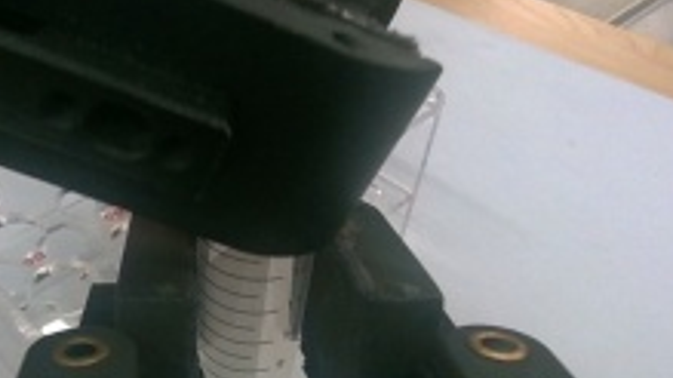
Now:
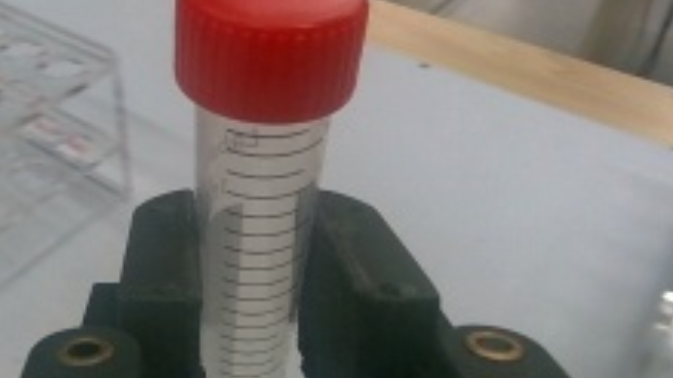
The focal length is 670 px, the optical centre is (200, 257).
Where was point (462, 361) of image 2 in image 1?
on the gripper
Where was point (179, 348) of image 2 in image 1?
on the gripper
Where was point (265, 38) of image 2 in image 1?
moved
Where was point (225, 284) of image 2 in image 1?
moved
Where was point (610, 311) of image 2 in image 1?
out of view
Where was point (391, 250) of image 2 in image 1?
on the gripper
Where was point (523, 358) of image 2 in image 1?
on the gripper
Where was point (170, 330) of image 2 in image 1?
on the gripper
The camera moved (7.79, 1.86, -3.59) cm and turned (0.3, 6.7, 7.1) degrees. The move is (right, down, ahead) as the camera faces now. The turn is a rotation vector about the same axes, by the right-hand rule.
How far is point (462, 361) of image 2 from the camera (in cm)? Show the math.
In image 1: it moves with the camera, so can't triangulate
Depth ~ 7.1 cm
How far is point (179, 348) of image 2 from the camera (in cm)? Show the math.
In image 1: it moves with the camera, so can't triangulate
Depth ~ 7.6 cm
